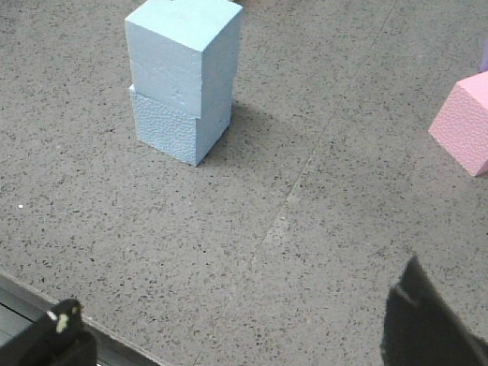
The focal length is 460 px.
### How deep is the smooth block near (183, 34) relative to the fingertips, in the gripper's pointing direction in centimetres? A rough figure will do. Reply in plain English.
Projected onto the approach axis, the distance from the fingertips to the smooth block near (183, 34) comes to 22cm.

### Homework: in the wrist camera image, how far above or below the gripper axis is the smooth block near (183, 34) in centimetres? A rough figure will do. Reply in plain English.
On the wrist cam picture, the smooth block near (183, 34) is away from where the fingers aim, vertically, by 7cm up.

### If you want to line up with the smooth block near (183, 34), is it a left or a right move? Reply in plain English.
From the hand's current position, the smooth block near (183, 34) is to the left.

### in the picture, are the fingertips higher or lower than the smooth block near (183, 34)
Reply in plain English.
In the picture, the fingertips appear lower than the smooth block near (183, 34).

